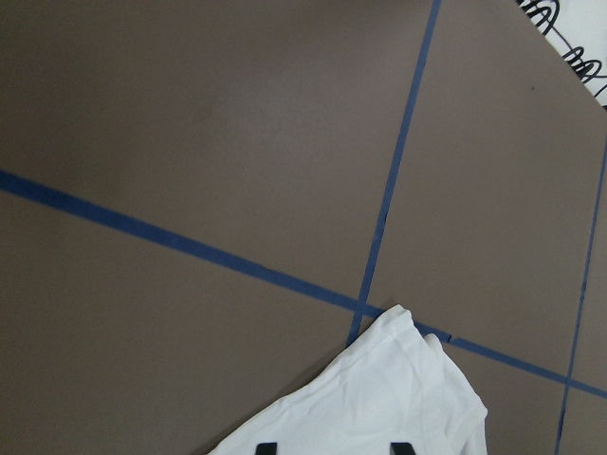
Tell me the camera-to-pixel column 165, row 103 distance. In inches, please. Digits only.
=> 10.7
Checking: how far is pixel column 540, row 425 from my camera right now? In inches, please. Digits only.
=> 21.1
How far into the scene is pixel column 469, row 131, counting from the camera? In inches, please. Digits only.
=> 17.9
